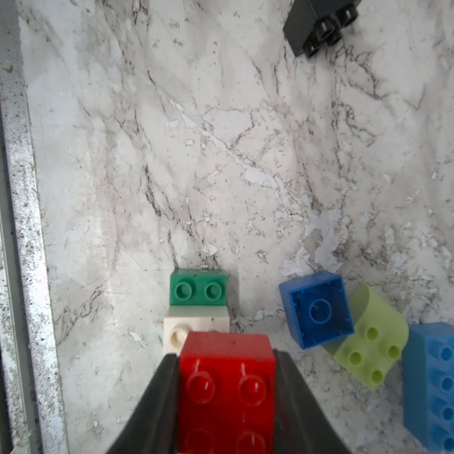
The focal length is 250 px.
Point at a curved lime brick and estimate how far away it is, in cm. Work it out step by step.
Position in the image: (370, 350)
Endpoints: (343, 366), (393, 307)
Size in the image = √((393 - 343)² + (366 - 307)²) = 77 px
True size ≈ 4.5 cm
Distance from the camera = focal length · true size / size in the image = 250 · 4.5 / 77 = 14.6 cm
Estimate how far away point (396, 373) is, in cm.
16.9
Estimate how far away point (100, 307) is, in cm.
15.7
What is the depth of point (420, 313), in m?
0.171
